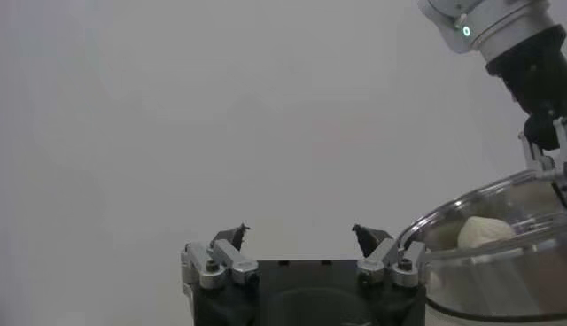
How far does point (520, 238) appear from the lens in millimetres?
246

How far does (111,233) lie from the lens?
63.3cm

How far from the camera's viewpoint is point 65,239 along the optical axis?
62.7cm

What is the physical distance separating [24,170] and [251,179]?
494 millimetres

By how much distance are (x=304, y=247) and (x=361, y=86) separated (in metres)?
0.396

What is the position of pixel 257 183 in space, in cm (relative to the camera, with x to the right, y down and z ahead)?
(-6.2, 4.4, 65.4)

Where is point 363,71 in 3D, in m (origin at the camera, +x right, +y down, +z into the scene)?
(0.188, -0.222, 0.695)

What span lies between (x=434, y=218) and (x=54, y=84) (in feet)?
2.715

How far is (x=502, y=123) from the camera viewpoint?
686 millimetres

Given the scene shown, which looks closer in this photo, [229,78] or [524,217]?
[524,217]

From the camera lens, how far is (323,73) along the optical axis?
2.266 feet

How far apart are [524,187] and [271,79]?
1.714 feet

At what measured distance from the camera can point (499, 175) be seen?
66.3 cm

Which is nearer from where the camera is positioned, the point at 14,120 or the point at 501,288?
the point at 501,288

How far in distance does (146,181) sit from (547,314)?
67.0 cm

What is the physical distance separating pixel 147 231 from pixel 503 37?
680mm

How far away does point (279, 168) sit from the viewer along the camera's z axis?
0.659 m

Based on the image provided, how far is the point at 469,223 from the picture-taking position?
1.404 feet

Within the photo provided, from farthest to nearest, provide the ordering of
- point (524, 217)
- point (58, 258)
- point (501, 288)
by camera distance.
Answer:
point (58, 258), point (524, 217), point (501, 288)

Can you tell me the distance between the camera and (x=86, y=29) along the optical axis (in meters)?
0.666

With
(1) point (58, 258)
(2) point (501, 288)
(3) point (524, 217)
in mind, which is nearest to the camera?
(2) point (501, 288)

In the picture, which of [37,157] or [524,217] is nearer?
[524,217]

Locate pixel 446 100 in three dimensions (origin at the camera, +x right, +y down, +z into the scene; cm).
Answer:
(38.7, -15.2, 69.1)
